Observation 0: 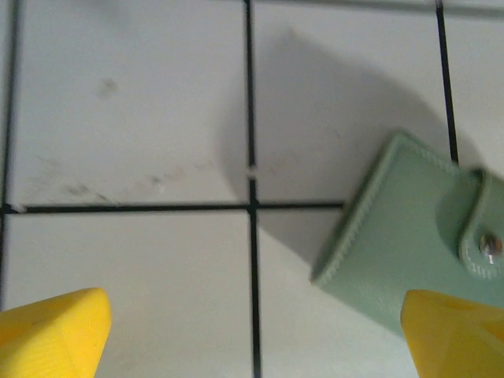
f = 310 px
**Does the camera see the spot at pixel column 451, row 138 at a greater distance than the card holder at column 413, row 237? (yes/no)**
Yes.

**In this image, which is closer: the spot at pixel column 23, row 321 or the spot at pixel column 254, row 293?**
The spot at pixel column 23, row 321.

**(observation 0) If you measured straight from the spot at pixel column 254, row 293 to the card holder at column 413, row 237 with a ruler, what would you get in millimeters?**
69 mm.

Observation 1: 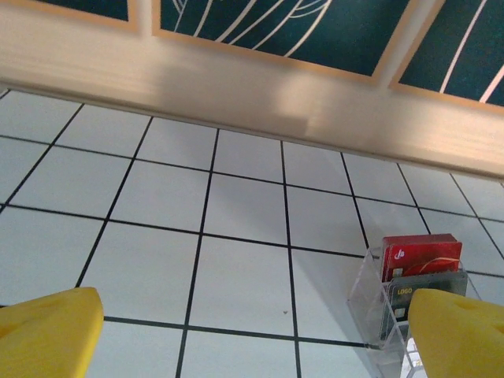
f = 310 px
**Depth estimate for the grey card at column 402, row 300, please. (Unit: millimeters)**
272 mm.

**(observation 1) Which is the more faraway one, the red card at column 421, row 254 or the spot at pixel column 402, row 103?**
The spot at pixel column 402, row 103.

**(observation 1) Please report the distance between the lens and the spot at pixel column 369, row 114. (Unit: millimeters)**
499 mm.

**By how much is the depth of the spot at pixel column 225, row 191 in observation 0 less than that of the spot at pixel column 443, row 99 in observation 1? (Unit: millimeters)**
345 mm.

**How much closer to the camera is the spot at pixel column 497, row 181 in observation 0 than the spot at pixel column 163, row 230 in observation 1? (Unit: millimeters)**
202 mm.

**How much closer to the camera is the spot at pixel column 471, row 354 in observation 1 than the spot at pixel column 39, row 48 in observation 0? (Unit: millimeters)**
61 mm.

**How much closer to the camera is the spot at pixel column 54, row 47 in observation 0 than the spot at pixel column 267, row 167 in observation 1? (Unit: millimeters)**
309 mm.

